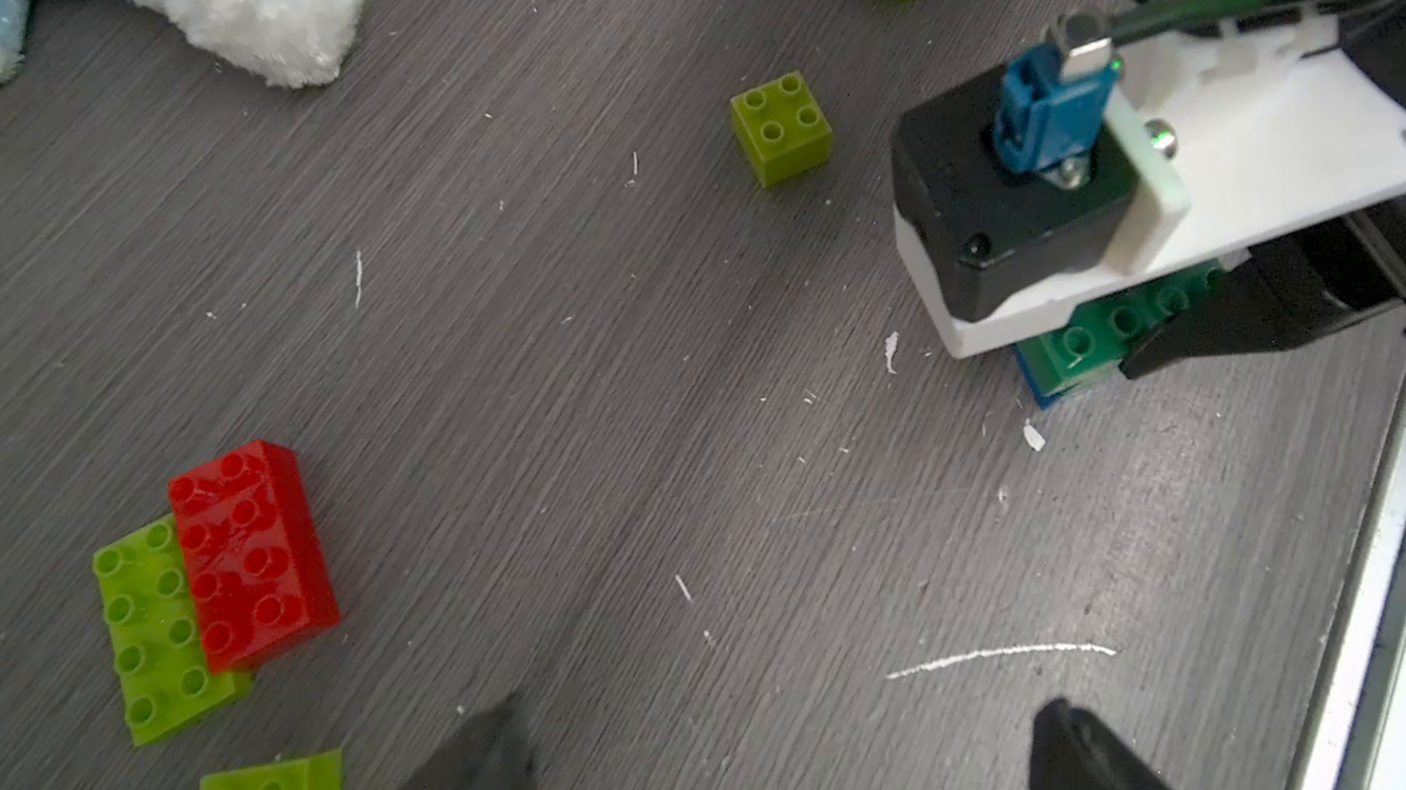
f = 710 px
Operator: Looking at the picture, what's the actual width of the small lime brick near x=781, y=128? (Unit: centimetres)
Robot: About 3.5 cm.
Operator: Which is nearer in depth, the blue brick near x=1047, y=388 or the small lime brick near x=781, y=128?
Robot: The blue brick.
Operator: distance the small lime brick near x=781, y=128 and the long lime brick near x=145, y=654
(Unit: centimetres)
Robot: About 27.2 cm.
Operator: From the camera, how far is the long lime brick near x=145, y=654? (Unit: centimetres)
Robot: About 22.5 cm.
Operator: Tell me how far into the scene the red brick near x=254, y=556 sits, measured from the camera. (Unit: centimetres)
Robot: About 22.8 cm.
